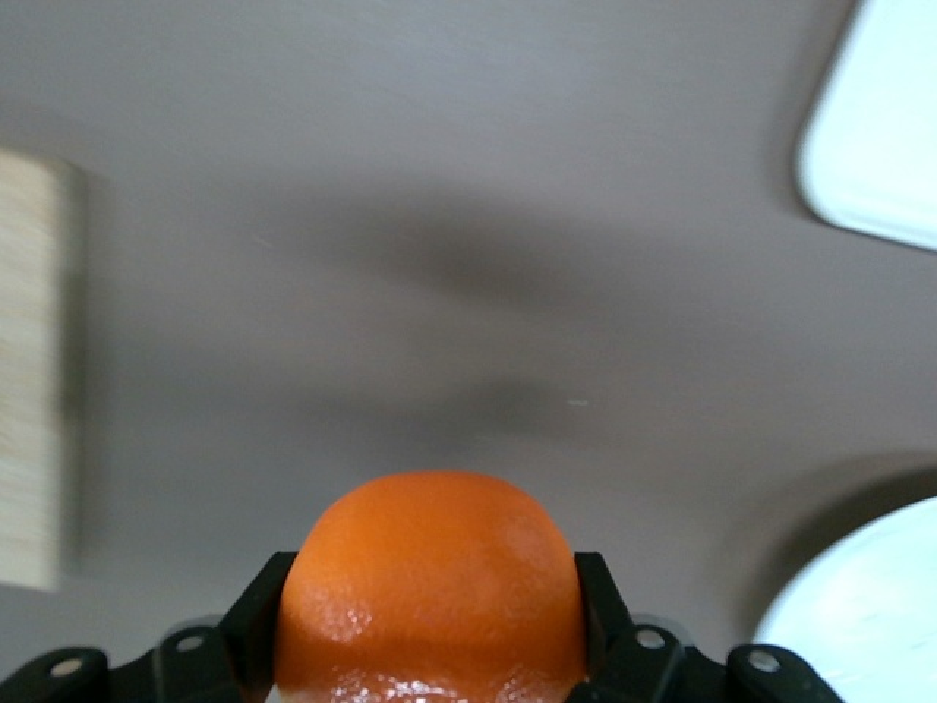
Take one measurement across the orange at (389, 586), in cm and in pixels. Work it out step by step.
Physical size ≈ 6.7 cm
Endpoints: (284, 586), (577, 586)
Size in the image = 577 - 284 = 293 px
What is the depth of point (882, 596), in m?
0.321
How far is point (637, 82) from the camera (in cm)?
24.1
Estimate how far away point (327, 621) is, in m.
0.117
